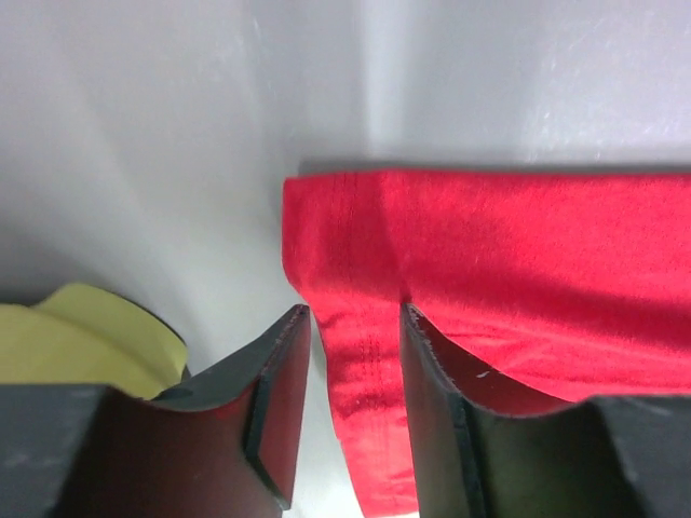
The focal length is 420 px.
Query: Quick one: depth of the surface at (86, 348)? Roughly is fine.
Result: about 18 centimeters
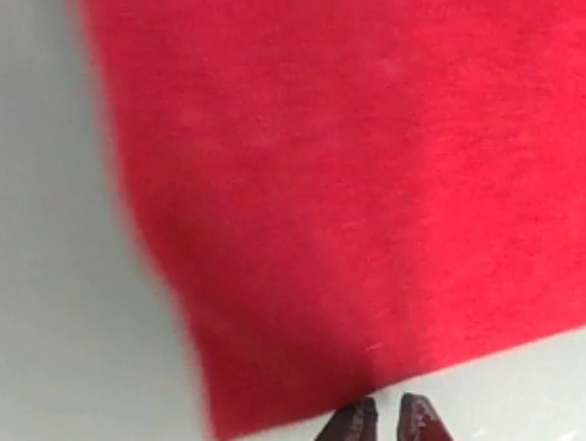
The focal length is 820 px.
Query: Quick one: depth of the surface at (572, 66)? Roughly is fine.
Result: about 12 centimeters
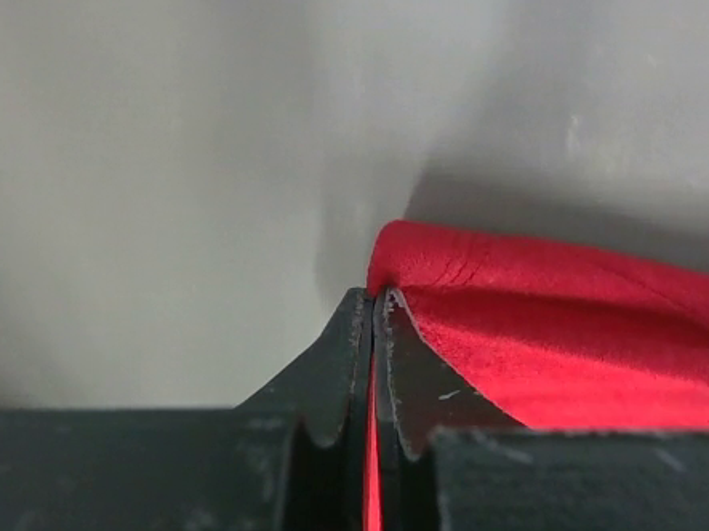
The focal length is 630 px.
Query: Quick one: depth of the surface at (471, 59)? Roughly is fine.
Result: about 15 centimeters
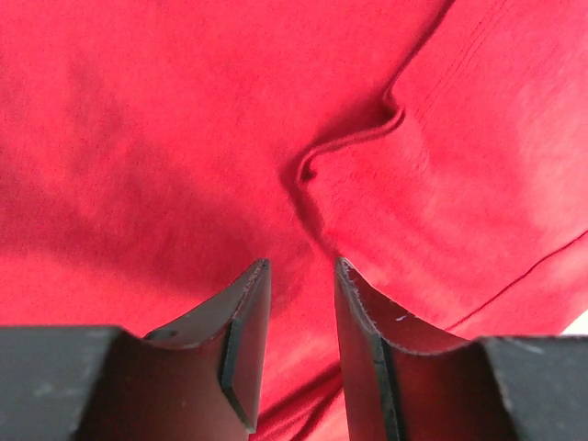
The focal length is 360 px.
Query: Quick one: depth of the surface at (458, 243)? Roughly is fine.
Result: about 19 centimeters
